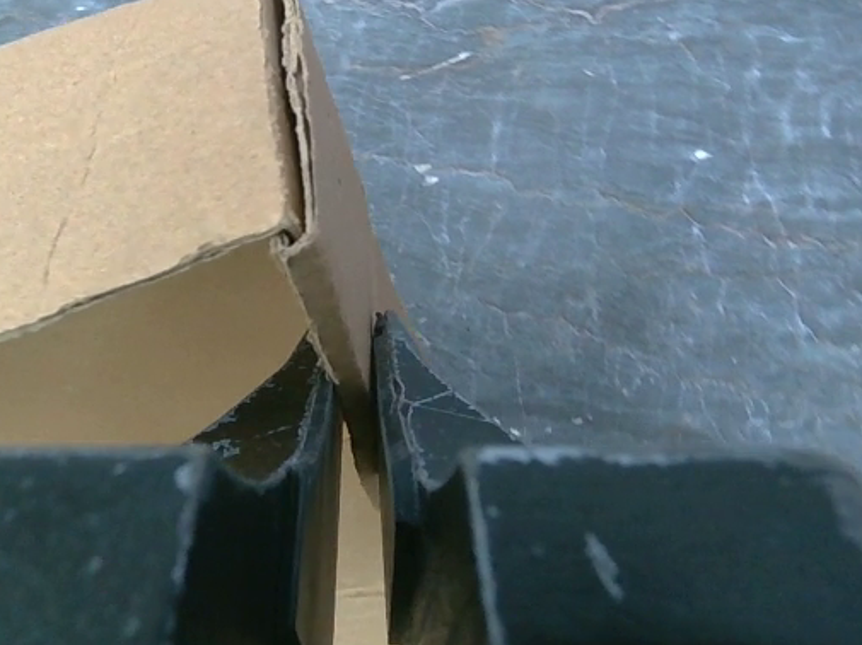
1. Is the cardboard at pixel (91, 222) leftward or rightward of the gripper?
left
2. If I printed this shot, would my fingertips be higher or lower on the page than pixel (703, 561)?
higher
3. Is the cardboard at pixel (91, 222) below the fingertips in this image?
no
